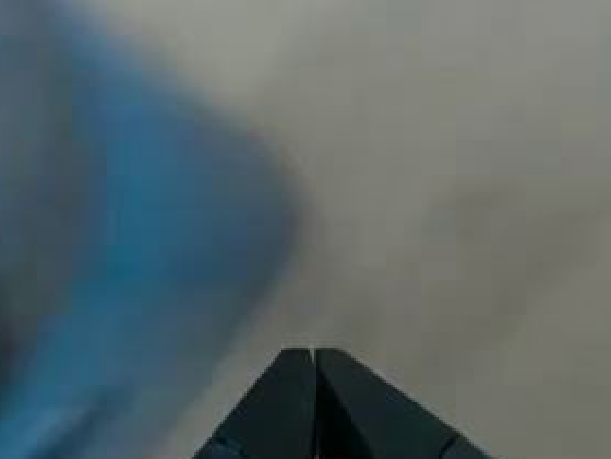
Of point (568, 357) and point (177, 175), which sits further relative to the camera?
point (177, 175)

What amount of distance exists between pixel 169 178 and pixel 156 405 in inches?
2.03

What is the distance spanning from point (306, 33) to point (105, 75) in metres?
0.050

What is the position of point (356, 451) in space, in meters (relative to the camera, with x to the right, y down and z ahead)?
(0.005, 0.024, 0.076)

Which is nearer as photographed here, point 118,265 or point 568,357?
point 568,357

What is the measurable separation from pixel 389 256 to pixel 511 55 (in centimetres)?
4.4

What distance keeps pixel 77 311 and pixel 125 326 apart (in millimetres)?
14

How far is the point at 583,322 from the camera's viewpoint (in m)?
0.132

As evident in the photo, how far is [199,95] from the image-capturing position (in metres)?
0.158

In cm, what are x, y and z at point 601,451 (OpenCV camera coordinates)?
(5.3, 4.0, 13.0)

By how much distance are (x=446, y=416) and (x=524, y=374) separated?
1.7 cm

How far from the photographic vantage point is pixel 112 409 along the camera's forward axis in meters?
0.160

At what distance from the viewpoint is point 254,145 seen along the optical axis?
153mm

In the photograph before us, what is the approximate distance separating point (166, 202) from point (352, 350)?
0.174 ft

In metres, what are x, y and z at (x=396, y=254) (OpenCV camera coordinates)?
(0.018, 0.005, 0.143)

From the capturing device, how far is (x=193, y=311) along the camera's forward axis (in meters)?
0.155

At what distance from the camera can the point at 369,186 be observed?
0.476 feet

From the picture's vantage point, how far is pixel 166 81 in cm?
16.0

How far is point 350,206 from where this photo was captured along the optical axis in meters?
0.146

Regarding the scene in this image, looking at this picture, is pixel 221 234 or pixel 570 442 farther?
pixel 221 234

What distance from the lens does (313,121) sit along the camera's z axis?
0.149 meters
